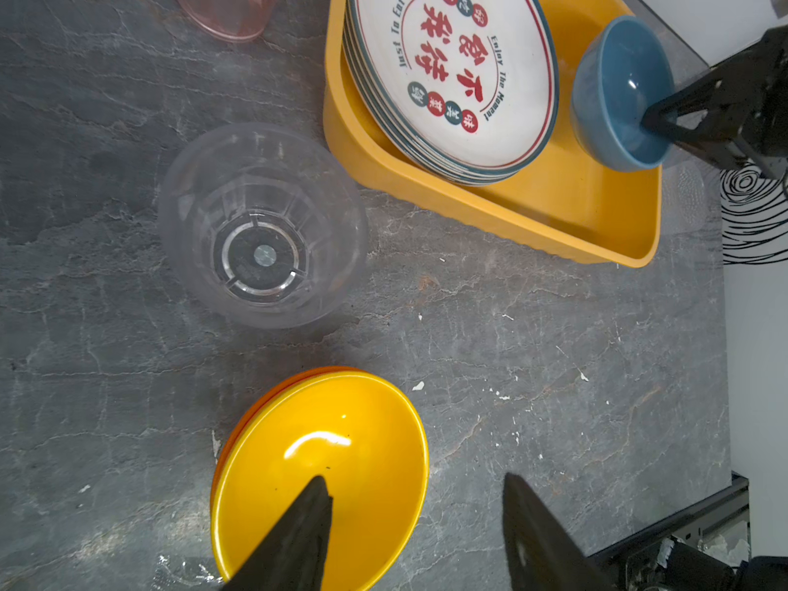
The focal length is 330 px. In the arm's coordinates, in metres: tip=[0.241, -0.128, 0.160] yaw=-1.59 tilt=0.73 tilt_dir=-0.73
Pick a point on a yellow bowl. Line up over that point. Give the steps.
Yellow bowl: at (341, 427)
Where the gripper would land: (314, 405)
Error right in the picture ~ 0.019 m
Error up in the picture ~ -0.018 m
Picture right, in the arm's axes = (cos(yaw), sin(yaw)) = (cos(-1.59), sin(-1.59)) = (-0.019, -1.000)
Picture up, in the arm's axes = (-sin(yaw), cos(yaw)) = (1.000, -0.019)
Move = error right * picture right + error up * picture up = 0.019 * (-0.019, -1.000) + (-0.018) * (1.000, -0.019) = (-0.018, -0.019) m
Goal = tip + move = (0.241, -0.128) + (-0.018, -0.019) = (0.223, -0.147) m
Length of the move = sqrt((-0.018)**2 + (-0.019)**2) = 0.026 m
Lined up before moving (within 0.02 m)? 0.026 >= 0.02, so no
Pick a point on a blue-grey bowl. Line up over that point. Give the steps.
Blue-grey bowl: at (623, 75)
Where the gripper would land: (314, 405)
Error right in the picture ~ 0.272 m
Error up in the picture ~ 0.262 m
Picture right, in the arm's axes = (cos(yaw), sin(yaw)) = (cos(-1.59), sin(-1.59)) = (-0.019, -1.000)
Picture up, in the arm's axes = (-sin(yaw), cos(yaw)) = (1.000, -0.019)
Move = error right * picture right + error up * picture up = 0.272 * (-0.019, -1.000) + 0.262 * (1.000, -0.019) = (0.257, -0.277) m
Goal = tip + move = (0.241, -0.128) + (0.257, -0.277) = (0.498, -0.405) m
Length of the move = sqrt(0.257**2 + (-0.277)**2) = 0.378 m
Lined up before moving (within 0.02 m)? 0.378 >= 0.02, so no
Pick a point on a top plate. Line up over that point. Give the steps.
Top plate: at (459, 60)
Where the gripper would land: (314, 405)
Error right in the picture ~ 0.117 m
Error up in the picture ~ 0.251 m
Picture right, in the arm's axes = (cos(yaw), sin(yaw)) = (cos(-1.59), sin(-1.59)) = (-0.019, -1.000)
Picture up, in the arm's axes = (-sin(yaw), cos(yaw)) = (1.000, -0.019)
Move = error right * picture right + error up * picture up = 0.117 * (-0.019, -1.000) + 0.251 * (1.000, -0.019) = (0.249, -0.122) m
Goal = tip + move = (0.241, -0.128) + (0.249, -0.122) = (0.490, -0.250) m
Length of the move = sqrt(0.249**2 + (-0.122)**2) = 0.277 m
Lined up before moving (within 0.02 m)? 0.277 >= 0.02, so no
